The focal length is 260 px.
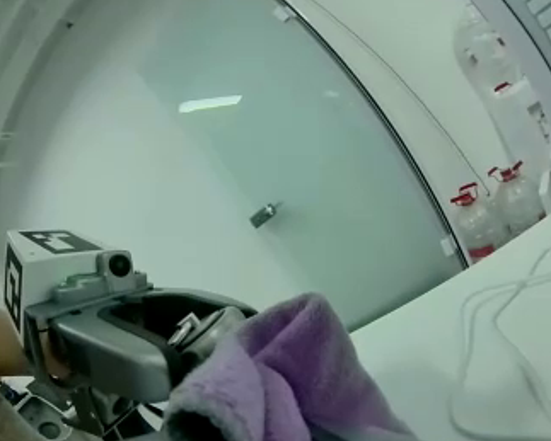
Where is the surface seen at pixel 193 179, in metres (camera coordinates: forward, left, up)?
(1.653, 0.520, 0.274)

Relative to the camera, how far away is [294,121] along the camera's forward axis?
137.7 centimetres

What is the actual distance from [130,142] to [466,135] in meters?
2.149

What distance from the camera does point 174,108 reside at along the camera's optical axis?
62.96 inches

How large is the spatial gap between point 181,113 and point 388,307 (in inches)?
69.30

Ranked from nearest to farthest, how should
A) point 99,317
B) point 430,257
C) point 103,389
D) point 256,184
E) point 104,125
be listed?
point 103,389
point 99,317
point 430,257
point 256,184
point 104,125

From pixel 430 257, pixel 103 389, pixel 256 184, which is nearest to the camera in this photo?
pixel 103 389

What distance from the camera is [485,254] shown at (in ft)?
3.823

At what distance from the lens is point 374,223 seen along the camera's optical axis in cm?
136.8

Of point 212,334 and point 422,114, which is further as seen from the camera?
point 422,114

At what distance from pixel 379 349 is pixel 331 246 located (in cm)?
128.6

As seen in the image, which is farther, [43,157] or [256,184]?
[43,157]

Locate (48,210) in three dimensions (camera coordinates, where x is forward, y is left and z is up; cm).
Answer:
(193.3, 203.4, 20.5)

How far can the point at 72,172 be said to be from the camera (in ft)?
6.079

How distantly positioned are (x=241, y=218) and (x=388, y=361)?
4.787 ft

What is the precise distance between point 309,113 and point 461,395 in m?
1.386

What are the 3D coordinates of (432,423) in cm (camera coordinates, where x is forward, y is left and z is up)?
(11.4, -10.2, -12.0)

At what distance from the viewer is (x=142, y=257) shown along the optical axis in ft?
5.802

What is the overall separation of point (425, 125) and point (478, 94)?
420 mm

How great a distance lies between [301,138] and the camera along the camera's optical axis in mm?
1389

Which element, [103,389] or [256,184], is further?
[256,184]

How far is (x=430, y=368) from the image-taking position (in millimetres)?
159

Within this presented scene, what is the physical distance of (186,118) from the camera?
5.217ft
